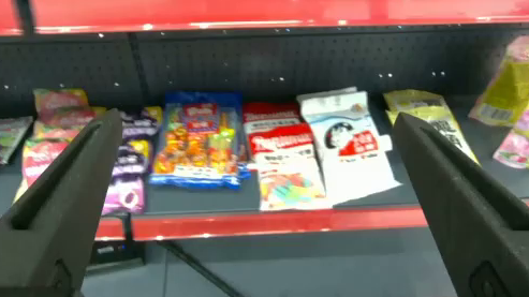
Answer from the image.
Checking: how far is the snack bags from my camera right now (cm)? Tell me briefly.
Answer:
Roughly 67.2 cm from the viewpoint.
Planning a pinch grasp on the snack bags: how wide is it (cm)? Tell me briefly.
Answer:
About 16.0 cm.
